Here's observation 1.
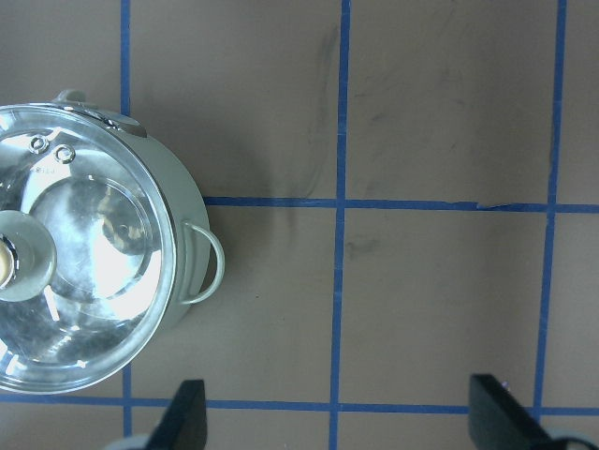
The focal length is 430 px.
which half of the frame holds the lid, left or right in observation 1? Left.
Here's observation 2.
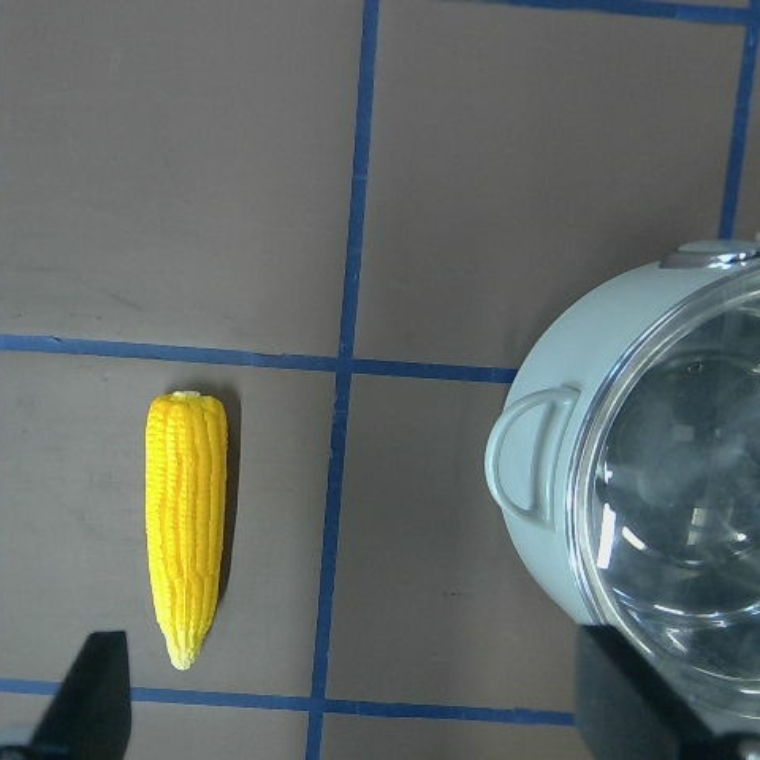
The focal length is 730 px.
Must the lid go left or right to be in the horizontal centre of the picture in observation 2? Left.
